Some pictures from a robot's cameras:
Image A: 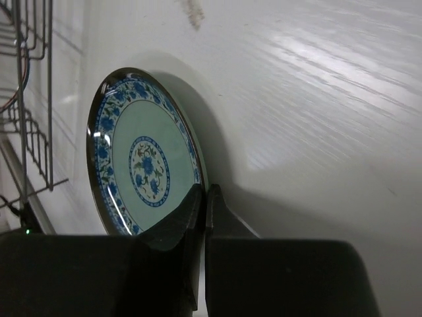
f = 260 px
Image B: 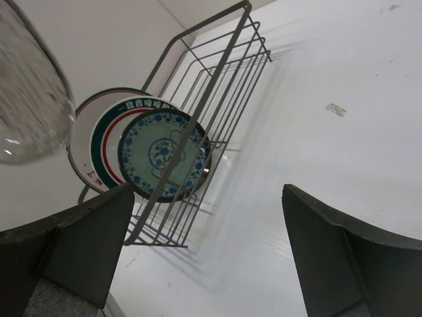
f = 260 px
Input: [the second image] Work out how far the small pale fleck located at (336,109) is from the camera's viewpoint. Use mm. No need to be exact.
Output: 333mm.
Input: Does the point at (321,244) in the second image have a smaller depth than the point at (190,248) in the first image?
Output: No.
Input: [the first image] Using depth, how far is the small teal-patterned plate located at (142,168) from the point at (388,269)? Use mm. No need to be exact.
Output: 158mm.
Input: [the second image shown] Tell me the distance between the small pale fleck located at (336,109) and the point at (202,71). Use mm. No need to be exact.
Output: 388mm.
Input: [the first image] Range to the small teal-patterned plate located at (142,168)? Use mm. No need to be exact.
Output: 193mm.
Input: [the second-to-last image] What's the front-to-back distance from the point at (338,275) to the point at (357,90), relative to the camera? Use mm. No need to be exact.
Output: 63mm.
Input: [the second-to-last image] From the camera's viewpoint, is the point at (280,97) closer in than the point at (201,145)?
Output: Yes.
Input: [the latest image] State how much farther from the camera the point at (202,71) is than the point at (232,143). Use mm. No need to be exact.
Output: 196mm.
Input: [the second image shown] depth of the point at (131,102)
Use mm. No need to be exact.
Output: 434mm.
